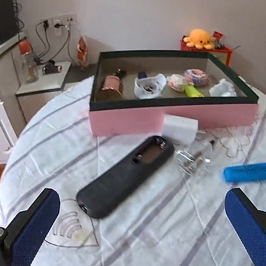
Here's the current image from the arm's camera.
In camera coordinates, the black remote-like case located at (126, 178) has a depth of 23 centimeters.
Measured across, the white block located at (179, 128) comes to 5 centimeters.
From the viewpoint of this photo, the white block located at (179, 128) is 27 centimeters away.
